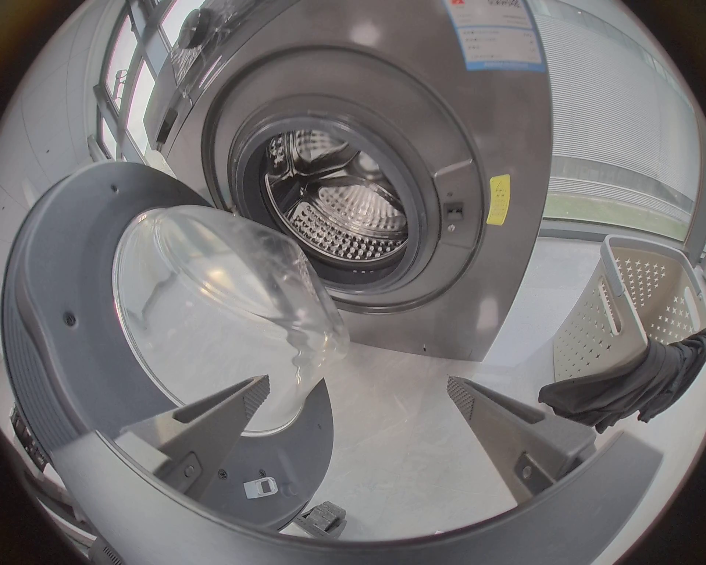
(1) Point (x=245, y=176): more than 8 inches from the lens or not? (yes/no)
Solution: yes
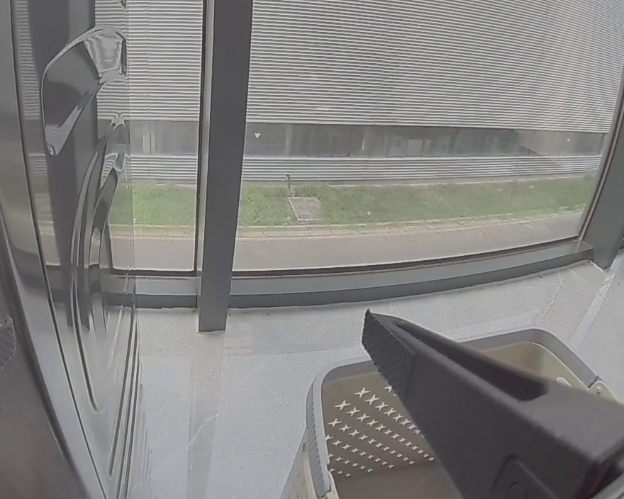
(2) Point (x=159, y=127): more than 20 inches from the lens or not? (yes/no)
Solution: yes
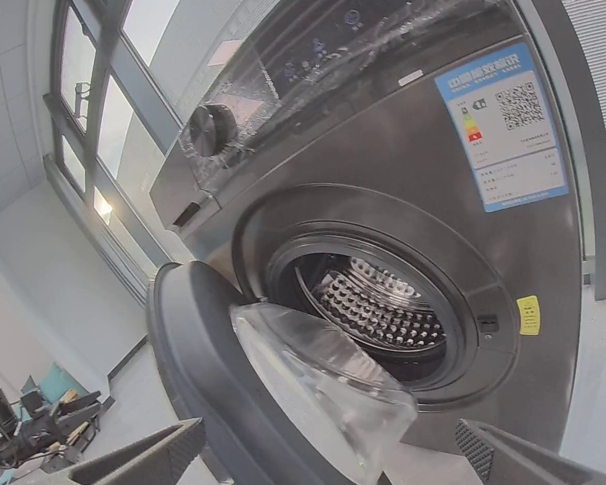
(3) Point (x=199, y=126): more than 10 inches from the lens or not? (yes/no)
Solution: yes
